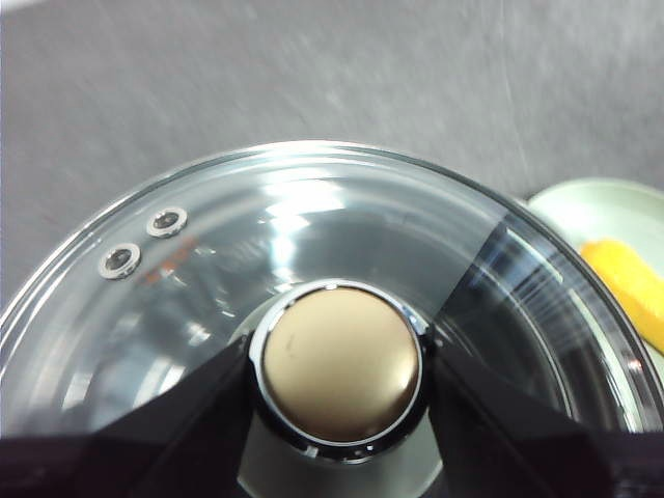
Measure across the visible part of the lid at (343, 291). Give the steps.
Physical size ~ 21.2 cm
Edges: (21, 291), (605, 291)
Size in the image = 605 - 21 = 584 px
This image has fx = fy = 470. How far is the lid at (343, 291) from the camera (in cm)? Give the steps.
Distance from the camera = focal length * physical size / size in the image = 470 * 21.2 / 584 = 17.1 cm
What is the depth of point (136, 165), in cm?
41.6
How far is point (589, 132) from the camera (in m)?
0.459
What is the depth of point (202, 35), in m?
0.503
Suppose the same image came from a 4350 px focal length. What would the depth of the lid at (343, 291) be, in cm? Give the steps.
Distance from the camera = focal length * physical size / size in the image = 4350 * 21.2 / 584 = 157.9 cm
